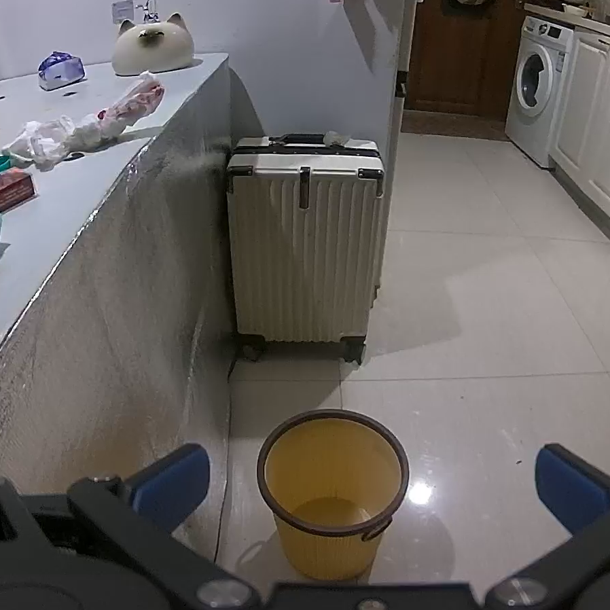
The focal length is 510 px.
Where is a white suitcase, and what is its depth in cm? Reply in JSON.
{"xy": [303, 200], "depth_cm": 105.3}
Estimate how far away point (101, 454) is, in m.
0.41
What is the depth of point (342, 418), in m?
0.88
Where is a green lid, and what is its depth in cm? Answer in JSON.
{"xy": [5, 159], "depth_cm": 47.2}
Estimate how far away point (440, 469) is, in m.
1.11
